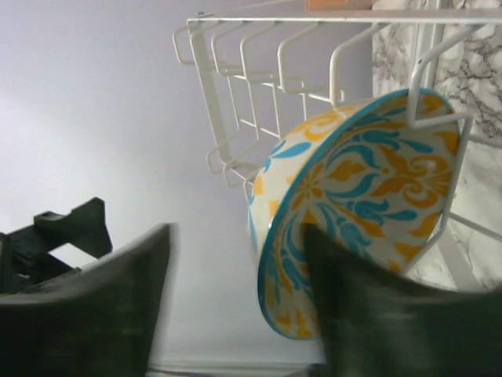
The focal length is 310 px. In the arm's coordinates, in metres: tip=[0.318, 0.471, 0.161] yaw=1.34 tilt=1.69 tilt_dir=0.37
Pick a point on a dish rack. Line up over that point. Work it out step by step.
Dish rack: at (431, 37)
Where the gripper would land: right of the image
Gap right in the image ≈ 0.106 m, ignoring height (the point only appears left of the landing spot because of the viewpoint)
Gap up in the image ≈ -0.144 m
Image right, in the arm's axes = (cos(yaw), sin(yaw)) = (cos(1.34), sin(1.34)) = (0.229, 0.973)
Image up, in the arm's axes = (-sin(yaw), cos(yaw)) = (-0.973, 0.229)
Move = gap right × image right + gap up × image up = 0.106 × (0.229, 0.973) + (-0.144) × (-0.973, 0.229) = (0.164, 0.070) m
Target = tip + move = (0.318, 0.471) + (0.164, 0.070) = (0.482, 0.541) m
Length of the move = √(0.164² + 0.070²) = 0.178 m
Lined up before moving (within 0.02 m)? 0.178 ≥ 0.02, so no
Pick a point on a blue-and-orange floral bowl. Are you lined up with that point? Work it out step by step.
Blue-and-orange floral bowl: at (363, 176)
Where the gripper would land: right of the image
Gap right in the image ≈ 0.015 m, ignoring height (the point only appears left of the landing spot because of the viewpoint)
Gap up in the image ≈ -0.025 m
Image right, in the arm's axes = (cos(yaw), sin(yaw)) = (cos(1.34), sin(1.34)) = (0.229, 0.973)
Image up, in the arm's axes = (-sin(yaw), cos(yaw)) = (-0.973, 0.229)
Move = gap right × image right + gap up × image up = 0.015 × (0.229, 0.973) + (-0.025) × (-0.973, 0.229) = (0.028, 0.009) m
Target = tip + move = (0.318, 0.471) + (0.028, 0.009) = (0.346, 0.480) m
Length of the move = √(0.028² + 0.009²) = 0.029 m
Lined up (within 0.02 m)? 0.029 ≥ 0.02, so no
